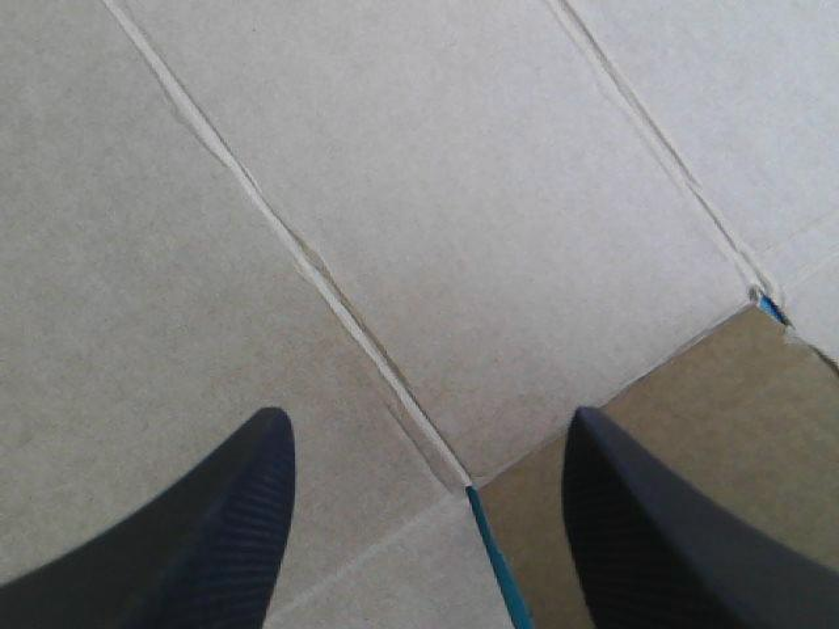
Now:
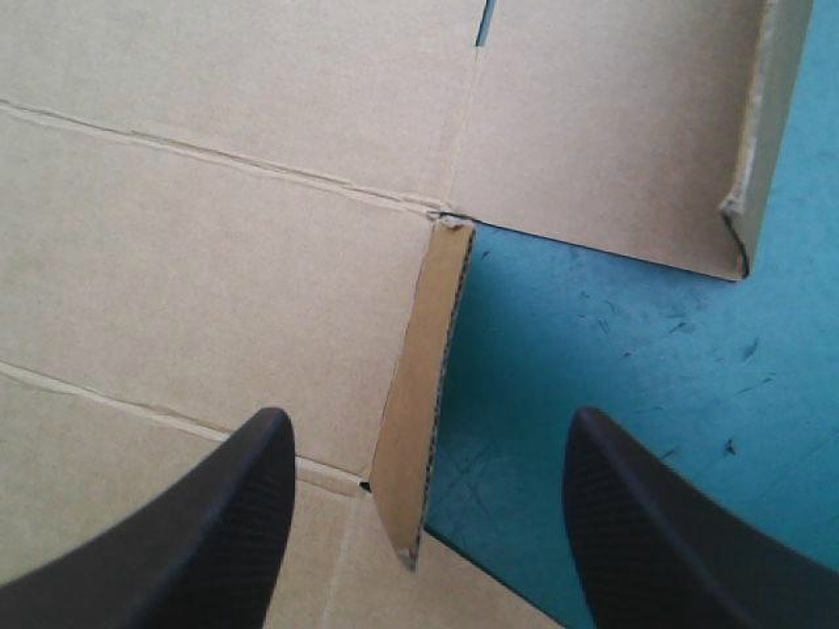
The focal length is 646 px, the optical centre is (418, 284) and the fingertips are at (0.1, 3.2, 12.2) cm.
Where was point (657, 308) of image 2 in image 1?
out of view
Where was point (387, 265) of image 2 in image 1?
[665, 305]
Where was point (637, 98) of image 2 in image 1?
out of view
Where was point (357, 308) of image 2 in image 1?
[597, 321]
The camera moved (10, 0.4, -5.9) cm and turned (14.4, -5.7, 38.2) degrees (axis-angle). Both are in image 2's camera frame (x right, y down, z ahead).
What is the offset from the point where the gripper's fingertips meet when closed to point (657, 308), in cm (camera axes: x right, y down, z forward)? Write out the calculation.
Match in image 1: out of view, so can't triangulate
Depth ≈ 21.7 cm
Right of the camera = (x - centre x) · depth / focal length = (657 - 418) · 21.7 / 646 = 8.0 cm
Down from the camera = (y - centre y) · depth / focal length = (308 - 284) · 21.7 / 646 = 0.8 cm
Offset = (right, down, depth) - fingertips = (8.0, 0.8, 21.7) - (0.1, 3.2, 12.2) = (7.9, -2.4, 9.5) cm
Between the fingers? no
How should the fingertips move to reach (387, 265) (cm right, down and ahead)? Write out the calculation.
Match in image 1: (665, 305)
Lens distortion: small
With the camera's turn undone = (665, 305) rotated by (-14.4, 5.7, -38.2) degrees = (750, 274)
Parallax in x = 750 - 387 = 363 px
Pixels from centre = 750 - 418 = 332 px
Depth = (focal length · move right - pixels from centre · move ahead) / parallax = (646 · 10 - 332 · (-5.9)) / 363 = (6460 - (-1958.8)) / 363 = 8418.8 / 363 = 23.2 cm
Right of the camera = (x - centre x) · depth / focal length = (387 - 418) · 23.2 / 646 = -1.1 cm
Down from the camera = (y - centre y) · depth / focal length = (265 - 284) · 23.2 / 646 = -0.7 cm
Offset = (right, down, depth) - fingertips = (-1.1, -0.7, 23.2) - (0.1, 3.2, 12.2) = (-1.2, -3.9, 11.0) cm
Between the fingers? no
